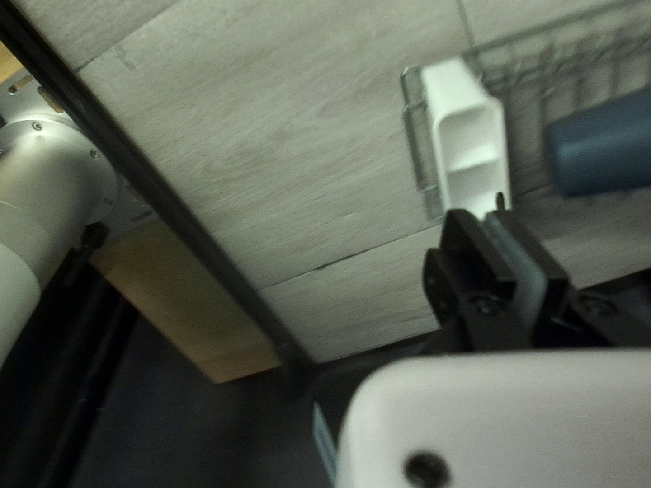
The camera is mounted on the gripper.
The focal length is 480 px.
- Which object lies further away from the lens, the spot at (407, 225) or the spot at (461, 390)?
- the spot at (407, 225)
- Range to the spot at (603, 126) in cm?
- ~36.9 cm
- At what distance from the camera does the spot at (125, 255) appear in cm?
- ~55.7 cm
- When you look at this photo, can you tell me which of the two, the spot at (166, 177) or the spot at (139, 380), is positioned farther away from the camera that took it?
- the spot at (139, 380)
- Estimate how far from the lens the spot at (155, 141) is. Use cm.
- ~45.5 cm
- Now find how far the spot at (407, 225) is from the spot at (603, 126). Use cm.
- ~20.0 cm
